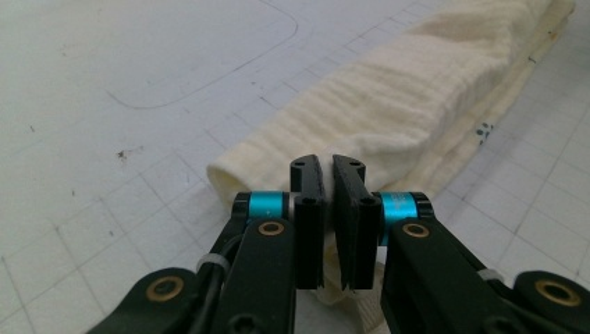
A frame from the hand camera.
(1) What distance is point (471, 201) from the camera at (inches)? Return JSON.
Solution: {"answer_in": 5.5}
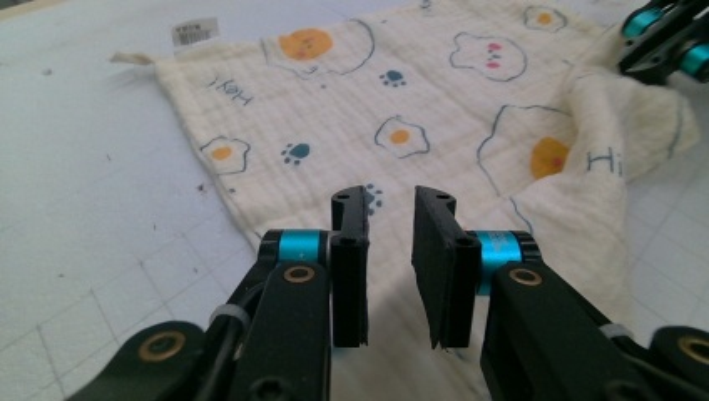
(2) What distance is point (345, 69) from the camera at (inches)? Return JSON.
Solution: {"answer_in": 9.2}
